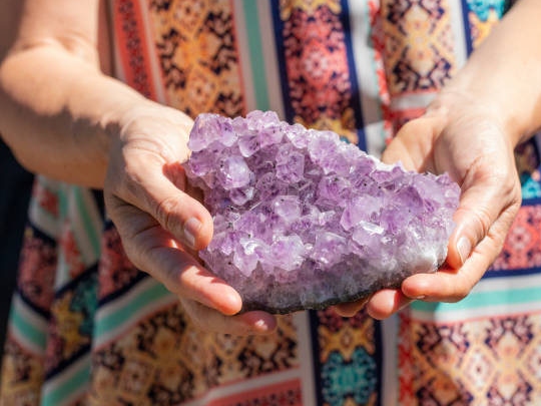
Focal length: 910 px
What is the real-world size of the geode specimen at pixel (x=312, y=214) at its longest? [cm]
15.5 centimetres
